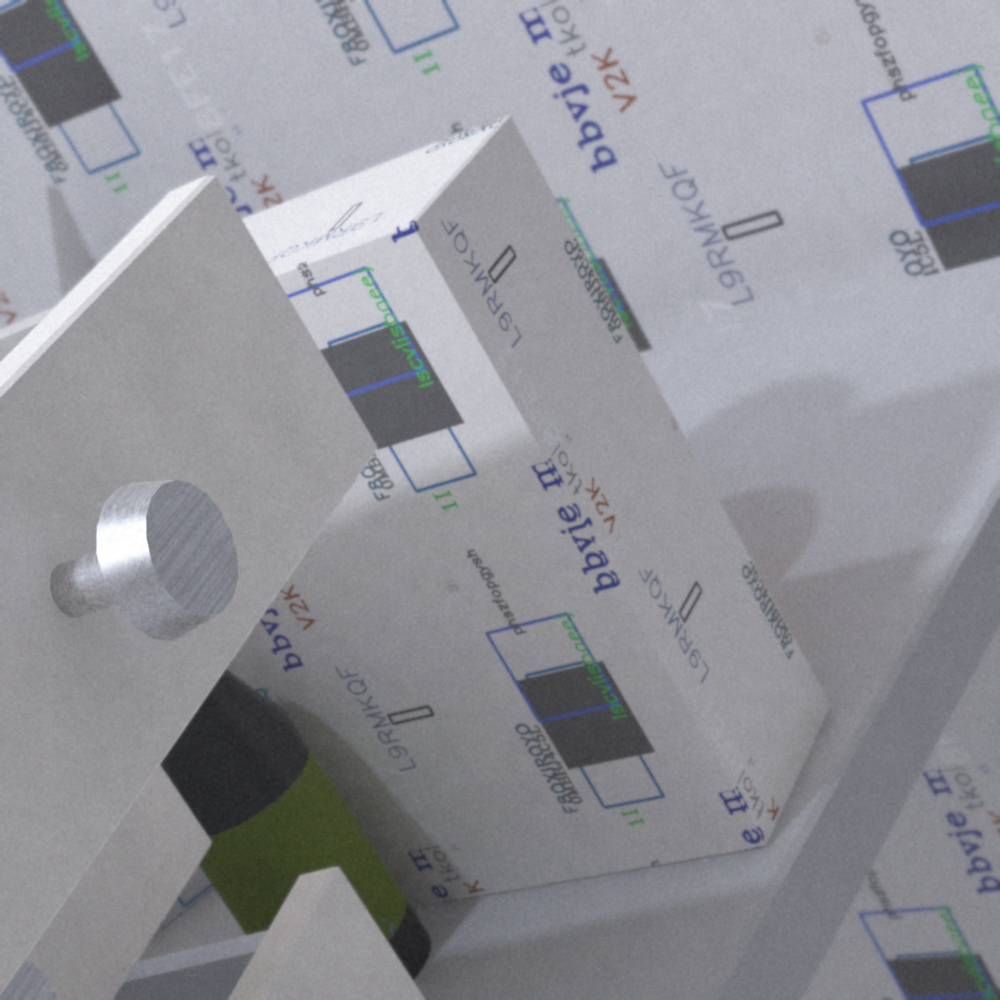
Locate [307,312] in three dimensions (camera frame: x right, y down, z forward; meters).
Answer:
(-0.049, -0.048, 0.621)

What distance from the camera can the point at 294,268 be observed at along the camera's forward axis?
61.5 cm

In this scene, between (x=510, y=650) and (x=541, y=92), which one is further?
(x=541, y=92)

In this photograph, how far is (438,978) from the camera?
68.9 cm

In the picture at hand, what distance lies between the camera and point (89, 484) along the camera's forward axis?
1.439 ft

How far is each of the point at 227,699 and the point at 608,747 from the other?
0.343 ft

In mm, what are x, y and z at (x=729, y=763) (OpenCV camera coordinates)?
(62, 71, 656)

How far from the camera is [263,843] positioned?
669 mm

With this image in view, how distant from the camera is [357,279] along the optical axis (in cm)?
60.9

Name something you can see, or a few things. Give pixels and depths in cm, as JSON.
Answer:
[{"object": "box", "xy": [515, 554], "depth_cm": 63.9}]

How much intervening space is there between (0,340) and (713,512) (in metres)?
0.230

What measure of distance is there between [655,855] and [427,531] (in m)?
0.115

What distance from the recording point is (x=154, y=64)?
1.151m

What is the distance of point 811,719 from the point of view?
2.291 feet

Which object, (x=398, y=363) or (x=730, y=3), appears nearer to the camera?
(x=398, y=363)

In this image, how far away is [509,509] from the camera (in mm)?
631

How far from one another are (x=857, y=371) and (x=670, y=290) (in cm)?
18.5
